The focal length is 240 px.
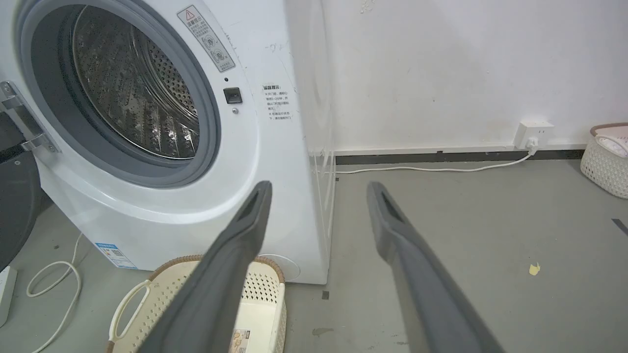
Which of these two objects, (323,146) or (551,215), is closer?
(323,146)

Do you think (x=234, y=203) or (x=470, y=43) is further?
(x=470, y=43)

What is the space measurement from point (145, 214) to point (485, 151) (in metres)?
1.069

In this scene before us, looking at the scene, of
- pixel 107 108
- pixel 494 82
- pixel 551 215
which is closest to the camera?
pixel 107 108

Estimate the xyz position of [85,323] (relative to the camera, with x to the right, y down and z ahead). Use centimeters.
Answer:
(-57.5, 38.5, 57.3)

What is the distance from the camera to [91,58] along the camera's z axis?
48.0 centimetres

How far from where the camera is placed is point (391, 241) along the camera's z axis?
0.083 metres

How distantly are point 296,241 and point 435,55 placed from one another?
690mm

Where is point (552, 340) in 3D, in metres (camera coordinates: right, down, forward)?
(0.476, 0.334, 0.437)

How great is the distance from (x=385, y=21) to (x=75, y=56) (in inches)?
29.29

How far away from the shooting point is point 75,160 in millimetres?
461

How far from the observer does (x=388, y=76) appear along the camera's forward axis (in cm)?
77.2

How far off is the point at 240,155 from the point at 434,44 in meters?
0.678

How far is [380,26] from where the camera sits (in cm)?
69.9

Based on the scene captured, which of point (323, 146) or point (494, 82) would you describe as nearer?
point (323, 146)

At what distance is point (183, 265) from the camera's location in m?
0.522

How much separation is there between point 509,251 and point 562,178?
0.432m

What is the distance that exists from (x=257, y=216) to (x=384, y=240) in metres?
0.047

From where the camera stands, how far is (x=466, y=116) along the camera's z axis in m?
0.814

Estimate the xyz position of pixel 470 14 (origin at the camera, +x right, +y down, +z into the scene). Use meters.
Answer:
(0.447, -0.445, 0.653)

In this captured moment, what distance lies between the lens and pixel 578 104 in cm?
74.6

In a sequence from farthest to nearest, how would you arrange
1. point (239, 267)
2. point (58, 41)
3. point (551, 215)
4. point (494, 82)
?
point (494, 82)
point (551, 215)
point (58, 41)
point (239, 267)

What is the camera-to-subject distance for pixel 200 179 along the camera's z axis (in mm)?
444
